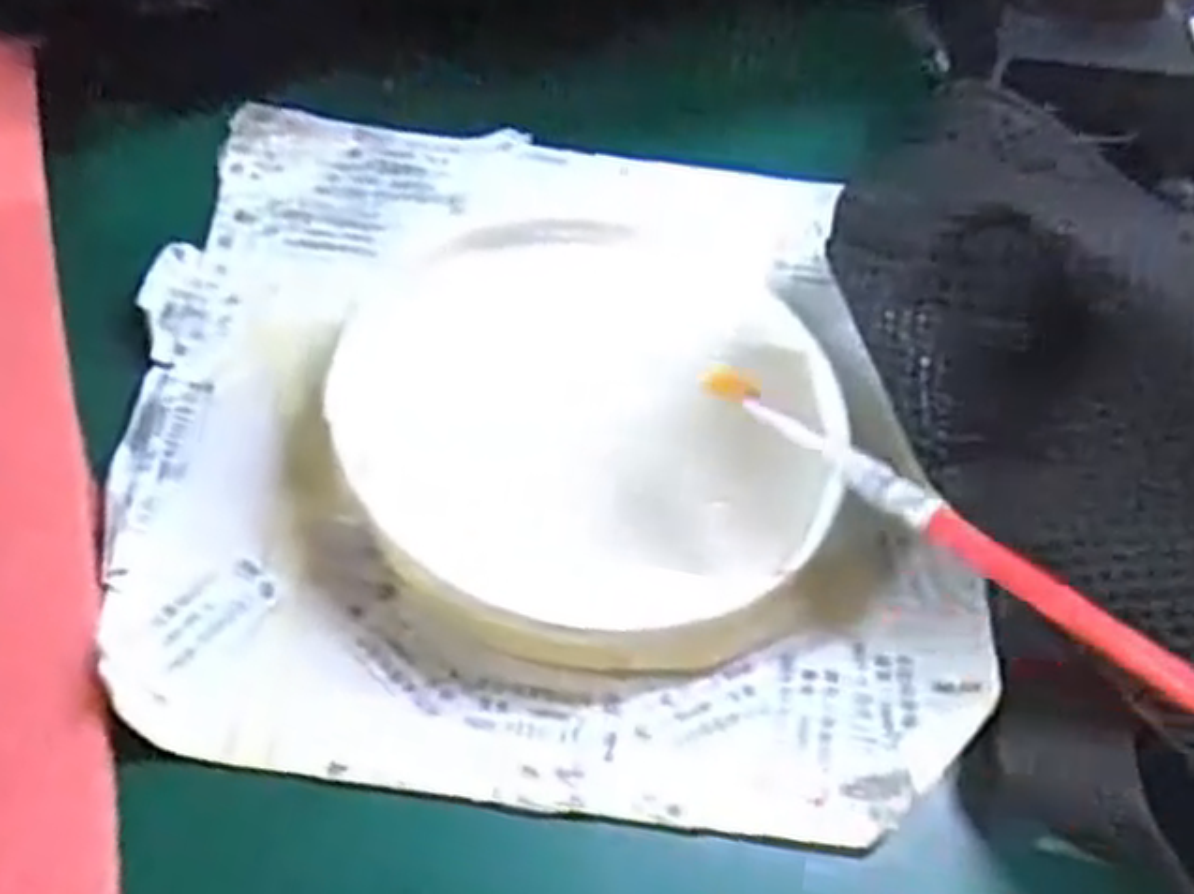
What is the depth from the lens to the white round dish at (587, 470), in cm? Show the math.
Opposite edges: (328, 434), (849, 434)
Actual size across the line of sight ≈ 12.4 cm
Size in the image = 849 - 328 = 521 px
Focal length ≈ 1290 px
Distance = focal length · actual size / size in the image = 1290 · 12.4 / 521 = 30.7 cm
